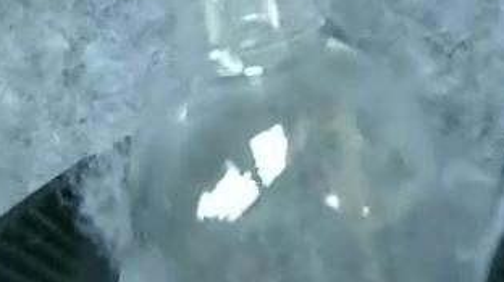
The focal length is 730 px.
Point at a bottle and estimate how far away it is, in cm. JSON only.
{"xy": [285, 168], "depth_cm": 11.3}
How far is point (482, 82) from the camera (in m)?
0.113
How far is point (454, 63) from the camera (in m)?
0.112
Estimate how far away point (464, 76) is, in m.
0.113
